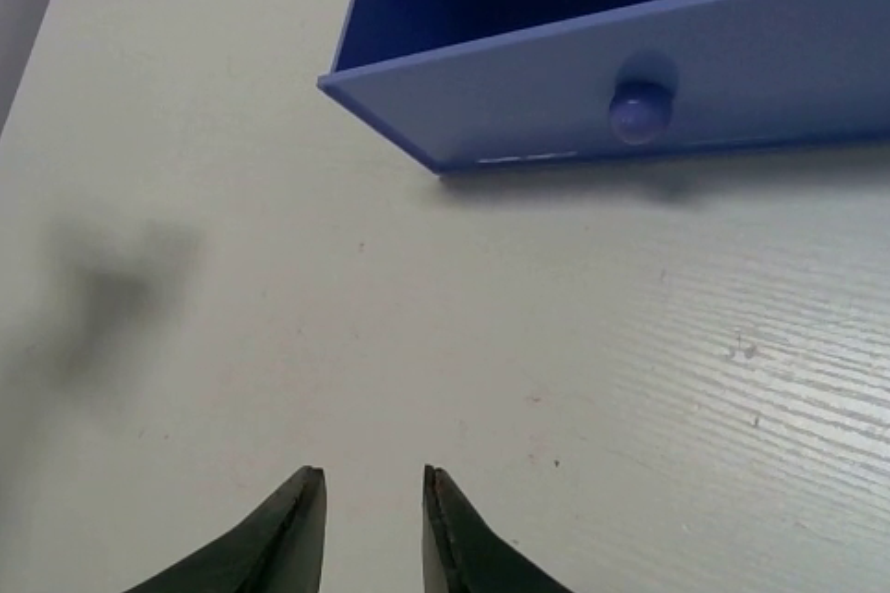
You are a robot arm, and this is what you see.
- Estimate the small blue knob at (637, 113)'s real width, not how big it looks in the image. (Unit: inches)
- Close to 0.7 inches.
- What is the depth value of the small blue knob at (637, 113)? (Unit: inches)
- It's about 8.7 inches away.
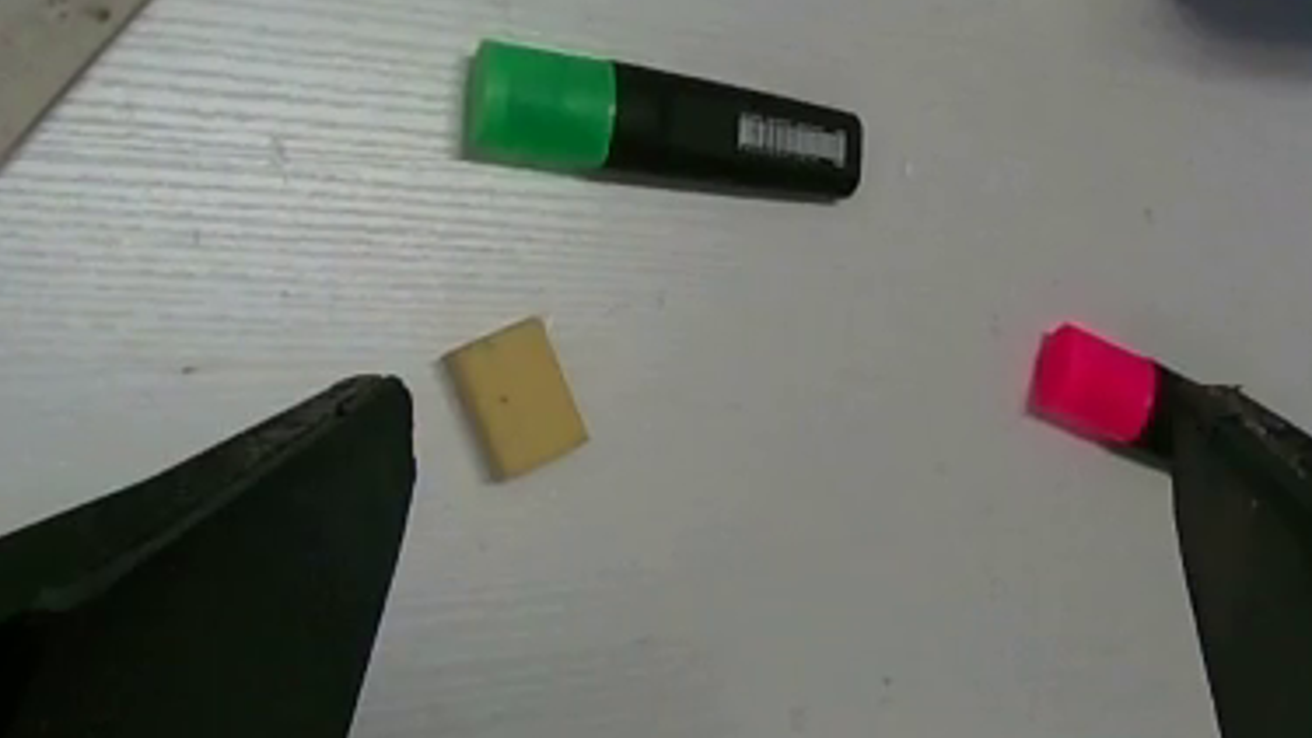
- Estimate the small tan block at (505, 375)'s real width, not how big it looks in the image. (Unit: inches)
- Close to 0.9 inches.
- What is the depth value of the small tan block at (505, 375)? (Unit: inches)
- It's about 12.5 inches away.
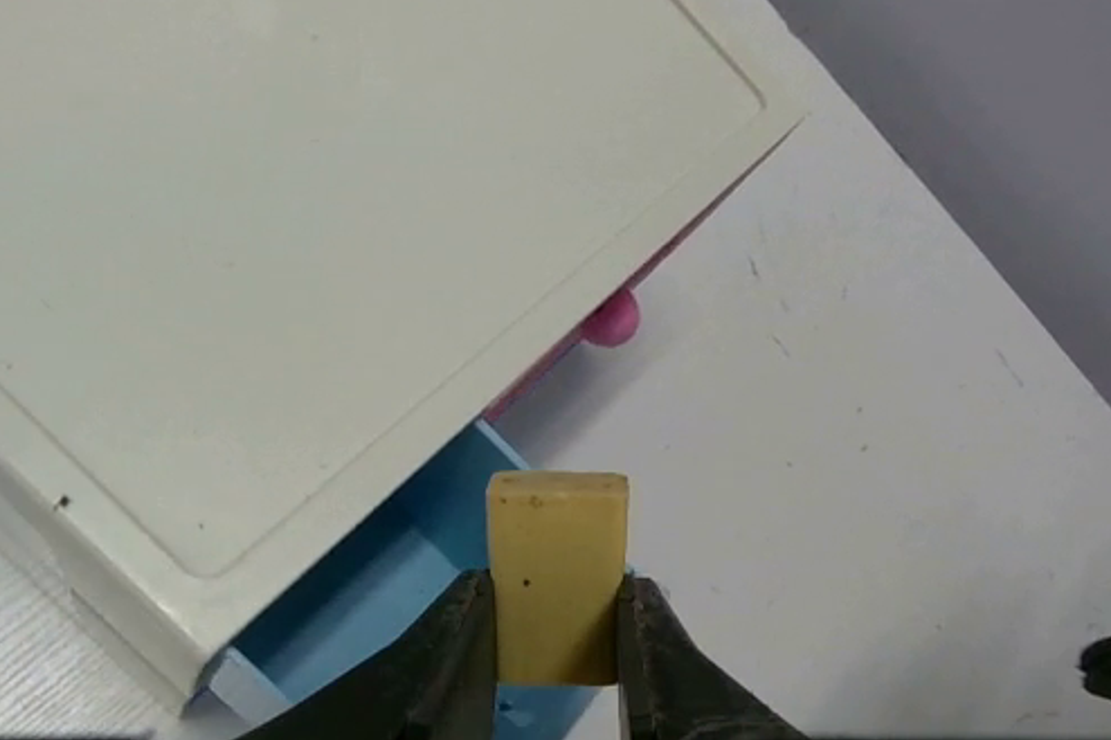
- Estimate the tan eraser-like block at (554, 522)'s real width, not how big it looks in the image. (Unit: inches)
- Close to 0.8 inches.
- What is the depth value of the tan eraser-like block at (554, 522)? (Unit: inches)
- It's about 5.4 inches away.
